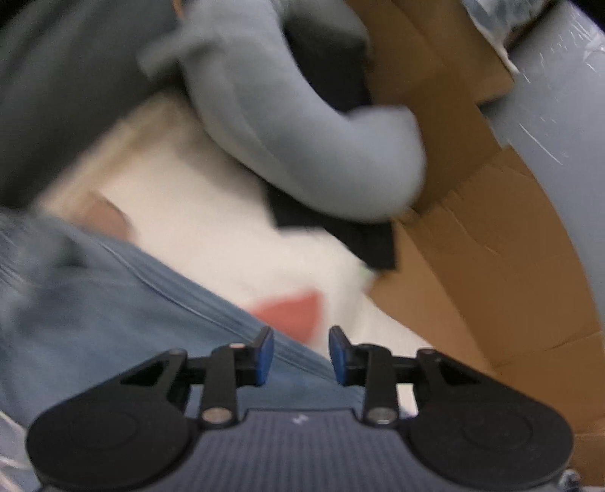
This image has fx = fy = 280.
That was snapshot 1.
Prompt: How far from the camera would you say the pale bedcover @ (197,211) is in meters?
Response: Approx. 0.197 m

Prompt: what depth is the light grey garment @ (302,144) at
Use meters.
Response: Approx. 0.188 m

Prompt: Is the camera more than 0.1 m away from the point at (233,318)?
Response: Yes

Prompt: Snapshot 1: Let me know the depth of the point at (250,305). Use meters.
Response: Approx. 0.190 m

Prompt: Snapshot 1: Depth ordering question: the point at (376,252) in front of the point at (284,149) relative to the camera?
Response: No

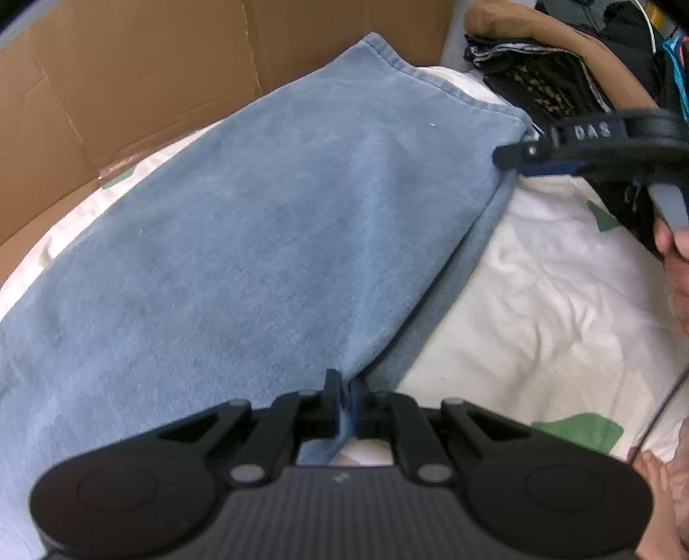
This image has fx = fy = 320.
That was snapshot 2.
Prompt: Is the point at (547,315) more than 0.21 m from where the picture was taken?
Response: No

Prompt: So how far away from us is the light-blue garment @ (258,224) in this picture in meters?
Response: Approx. 0.184 m

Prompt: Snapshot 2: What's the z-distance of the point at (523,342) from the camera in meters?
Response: Approx. 0.158 m

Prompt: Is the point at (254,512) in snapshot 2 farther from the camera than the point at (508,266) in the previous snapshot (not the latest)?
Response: No

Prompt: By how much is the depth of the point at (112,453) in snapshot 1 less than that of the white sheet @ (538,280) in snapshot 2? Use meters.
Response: 0.135 m

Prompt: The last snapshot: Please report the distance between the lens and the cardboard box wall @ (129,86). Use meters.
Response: Approx. 0.194 m

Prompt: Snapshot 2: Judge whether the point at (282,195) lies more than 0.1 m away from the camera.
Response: Yes

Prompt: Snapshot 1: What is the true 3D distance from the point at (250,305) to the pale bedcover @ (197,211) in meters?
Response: Approx. 0.079 m

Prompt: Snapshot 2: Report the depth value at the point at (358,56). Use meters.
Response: Approx. 0.253 m

